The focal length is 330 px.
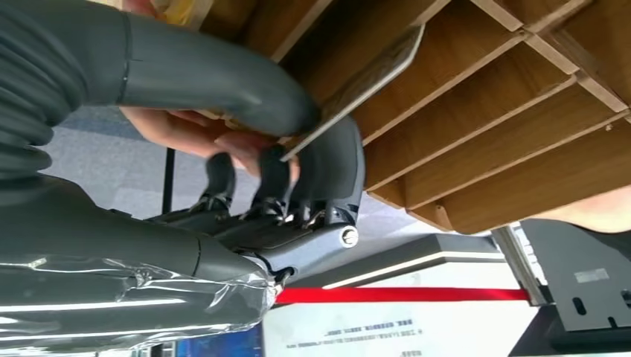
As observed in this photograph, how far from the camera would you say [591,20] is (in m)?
0.140

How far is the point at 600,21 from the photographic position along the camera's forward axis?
0.451 ft

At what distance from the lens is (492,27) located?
0.352 ft

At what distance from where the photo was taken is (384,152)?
160 mm

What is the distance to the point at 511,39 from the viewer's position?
10.3cm

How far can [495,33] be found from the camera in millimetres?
106

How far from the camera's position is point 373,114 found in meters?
0.133

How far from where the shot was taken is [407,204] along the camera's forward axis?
0.175 metres

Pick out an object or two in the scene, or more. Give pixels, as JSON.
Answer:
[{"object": "thin card", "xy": [365, 78]}]
